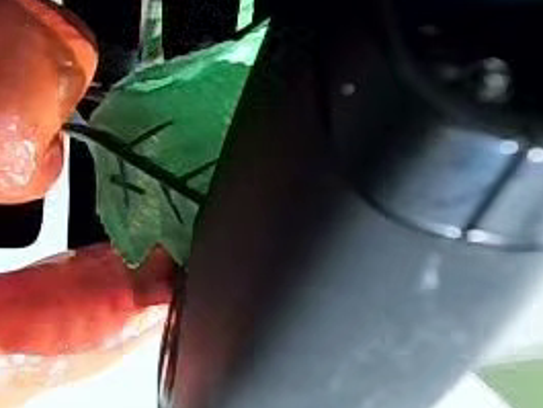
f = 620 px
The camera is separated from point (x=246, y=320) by 8.0 centimeters.
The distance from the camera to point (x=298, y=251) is 7.0 centimeters.
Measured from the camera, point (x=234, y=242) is 7.8 centimeters away.
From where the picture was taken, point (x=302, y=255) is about 7.0 centimeters away.
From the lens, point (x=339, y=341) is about 7.7 centimeters away.
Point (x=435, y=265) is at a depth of 6.7 centimeters.
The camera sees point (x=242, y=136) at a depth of 7.4 centimeters.
